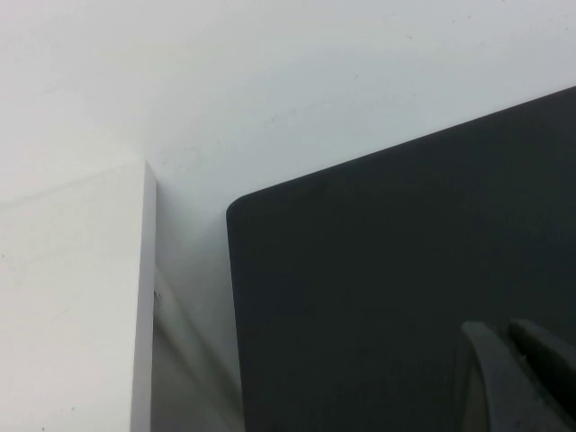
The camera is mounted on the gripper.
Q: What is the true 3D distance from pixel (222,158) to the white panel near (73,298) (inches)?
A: 10.5 inches.
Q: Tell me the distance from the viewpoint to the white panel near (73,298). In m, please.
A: 0.548 metres.
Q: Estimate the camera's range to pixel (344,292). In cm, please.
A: 58.2 centimetres.
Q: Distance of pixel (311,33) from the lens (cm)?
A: 62.7 centimetres.
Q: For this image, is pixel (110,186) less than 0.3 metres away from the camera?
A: No.
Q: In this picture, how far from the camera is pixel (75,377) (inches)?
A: 18.5 inches.
